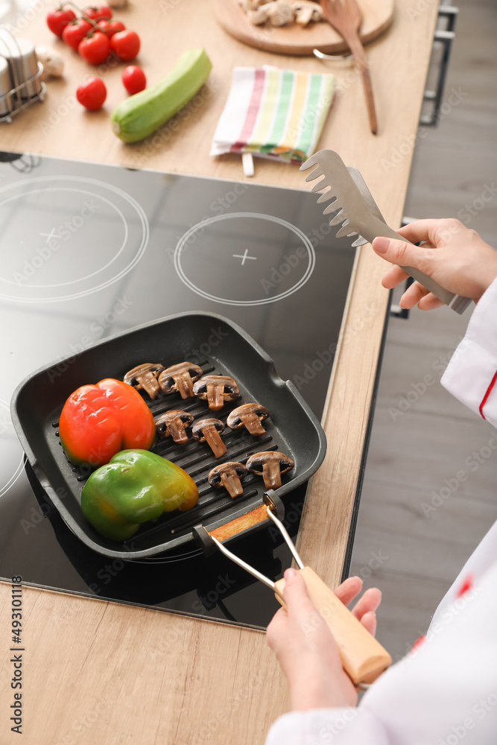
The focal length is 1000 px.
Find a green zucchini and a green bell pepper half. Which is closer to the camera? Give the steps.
Green zucchini: at (161, 97), depth ≈ 135.5 cm
Green bell pepper half: at (135, 493), depth ≈ 87.9 cm
Comparison: 87.9 < 135.5
Answer: green bell pepper half
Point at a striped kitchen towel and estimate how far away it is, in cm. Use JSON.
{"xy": [274, 114], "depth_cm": 138.1}
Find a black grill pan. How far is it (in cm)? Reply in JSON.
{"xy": [190, 456], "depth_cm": 97.2}
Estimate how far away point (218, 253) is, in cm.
121.8
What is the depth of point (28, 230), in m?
1.243
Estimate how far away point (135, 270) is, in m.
1.194
